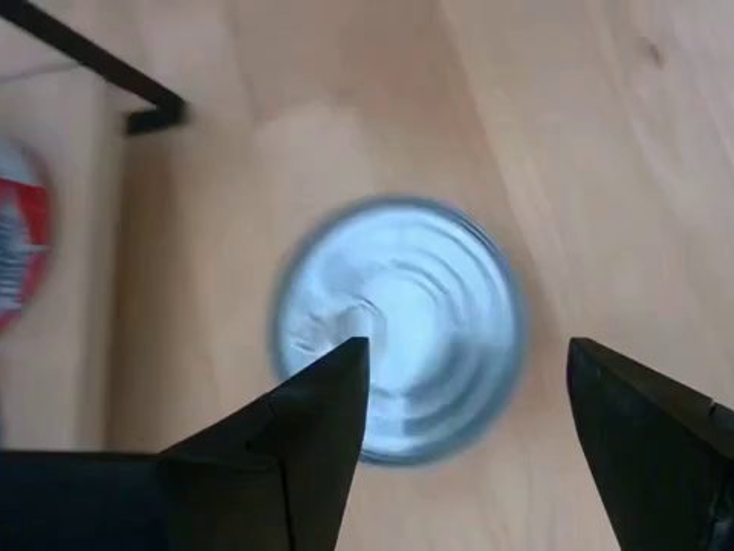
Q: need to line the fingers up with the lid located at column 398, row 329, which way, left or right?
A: left
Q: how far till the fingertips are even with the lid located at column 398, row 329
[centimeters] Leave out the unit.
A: 4.3
